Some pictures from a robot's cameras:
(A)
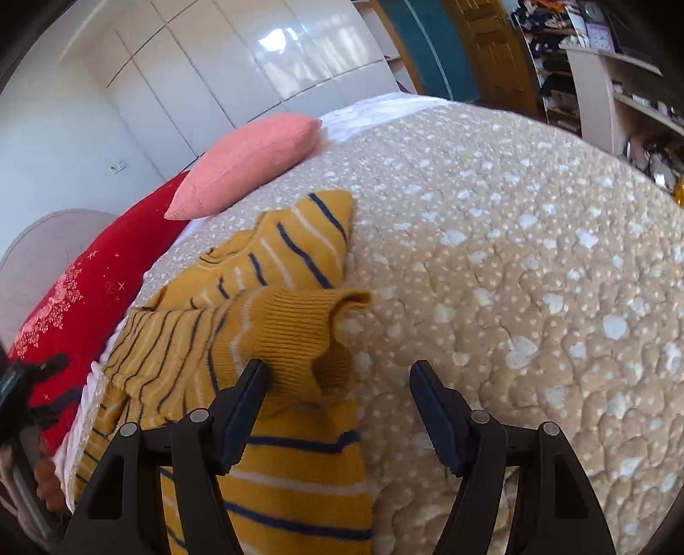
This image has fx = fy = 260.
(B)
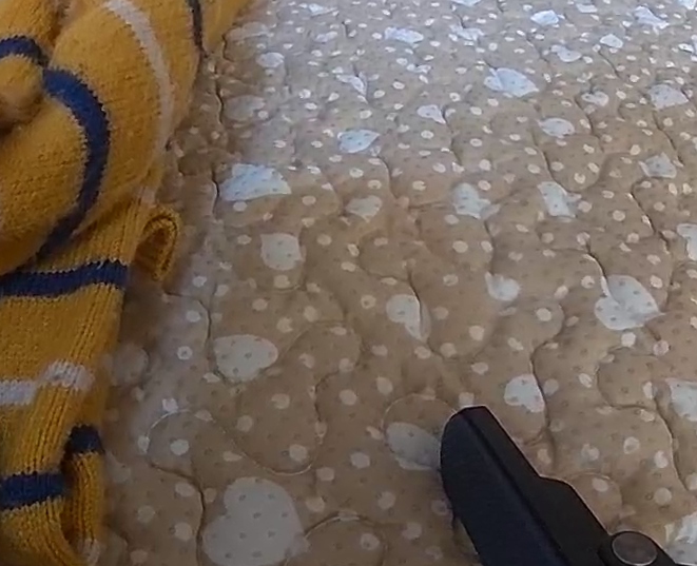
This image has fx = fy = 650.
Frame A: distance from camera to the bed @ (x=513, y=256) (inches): 5.2
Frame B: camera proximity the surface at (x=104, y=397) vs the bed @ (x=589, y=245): surface at (x=104, y=397)
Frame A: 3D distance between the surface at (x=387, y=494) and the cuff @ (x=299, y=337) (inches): 3.2
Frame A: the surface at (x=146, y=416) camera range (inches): 6.7
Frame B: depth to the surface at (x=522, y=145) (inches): 7.3
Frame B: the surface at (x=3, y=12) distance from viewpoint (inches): 4.5
